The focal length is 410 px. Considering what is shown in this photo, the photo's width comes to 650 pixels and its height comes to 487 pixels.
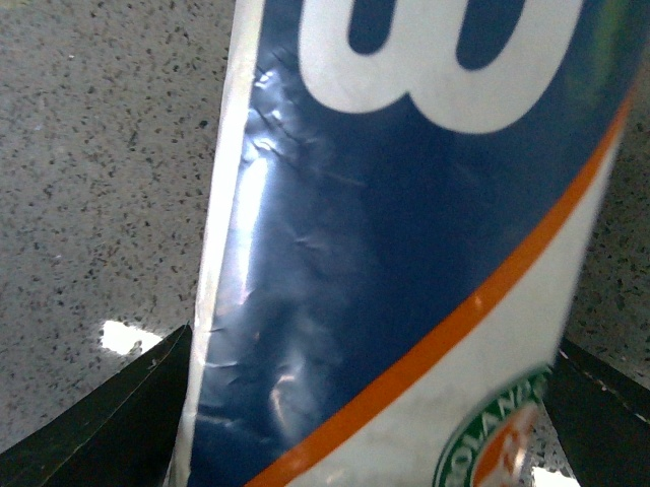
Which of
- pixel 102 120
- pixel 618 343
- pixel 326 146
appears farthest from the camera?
pixel 102 120

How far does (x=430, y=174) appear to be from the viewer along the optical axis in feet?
0.205

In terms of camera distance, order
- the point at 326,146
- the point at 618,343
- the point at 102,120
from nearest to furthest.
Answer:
the point at 326,146 → the point at 618,343 → the point at 102,120

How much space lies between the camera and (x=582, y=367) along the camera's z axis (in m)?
0.082

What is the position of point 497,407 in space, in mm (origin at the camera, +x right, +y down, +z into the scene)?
(29, 27, 68)

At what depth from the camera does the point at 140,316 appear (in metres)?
0.155

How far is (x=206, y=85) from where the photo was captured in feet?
0.452

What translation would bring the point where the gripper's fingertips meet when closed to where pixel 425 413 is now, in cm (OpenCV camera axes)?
(0.8, 0.4, -3.5)

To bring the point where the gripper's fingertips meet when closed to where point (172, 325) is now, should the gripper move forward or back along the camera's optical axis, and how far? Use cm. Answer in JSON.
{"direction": "forward", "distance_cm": 5.0}

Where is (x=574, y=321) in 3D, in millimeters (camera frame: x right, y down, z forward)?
(71, 21, 114)

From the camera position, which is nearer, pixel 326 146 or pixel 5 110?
pixel 326 146

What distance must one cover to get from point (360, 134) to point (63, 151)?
0.149 metres

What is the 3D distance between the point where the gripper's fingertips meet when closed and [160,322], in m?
0.087

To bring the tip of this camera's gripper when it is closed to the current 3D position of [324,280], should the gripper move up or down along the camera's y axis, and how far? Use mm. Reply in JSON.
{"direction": "up", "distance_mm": 17}

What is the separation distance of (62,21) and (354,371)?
17.6 cm

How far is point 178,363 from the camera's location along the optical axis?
8.6 centimetres

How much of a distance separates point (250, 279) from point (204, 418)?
2.6cm

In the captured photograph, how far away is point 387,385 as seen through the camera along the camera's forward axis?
6.5 centimetres

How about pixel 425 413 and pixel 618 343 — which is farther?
pixel 618 343

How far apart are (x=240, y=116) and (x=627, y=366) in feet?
0.393

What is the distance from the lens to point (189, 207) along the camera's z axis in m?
0.144

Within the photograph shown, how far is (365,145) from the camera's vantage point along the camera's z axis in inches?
2.45

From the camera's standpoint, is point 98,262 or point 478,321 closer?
point 478,321

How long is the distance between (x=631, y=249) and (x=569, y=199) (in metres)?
0.062

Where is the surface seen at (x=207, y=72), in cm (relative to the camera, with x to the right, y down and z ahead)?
(-4.0, -6.0, 13.7)

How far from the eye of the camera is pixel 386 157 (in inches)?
2.45

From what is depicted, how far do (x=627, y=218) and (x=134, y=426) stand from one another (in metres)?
0.128
